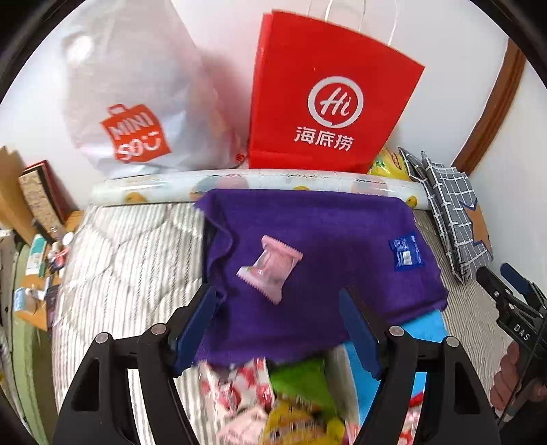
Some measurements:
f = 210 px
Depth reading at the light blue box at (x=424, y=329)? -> roughly 176 mm
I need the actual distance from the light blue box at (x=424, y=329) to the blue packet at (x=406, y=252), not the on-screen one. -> roughly 139 mm
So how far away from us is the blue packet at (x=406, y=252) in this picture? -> roughly 286 mm
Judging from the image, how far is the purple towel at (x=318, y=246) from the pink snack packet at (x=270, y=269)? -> roughly 91 mm
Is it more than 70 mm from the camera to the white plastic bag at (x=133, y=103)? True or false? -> true
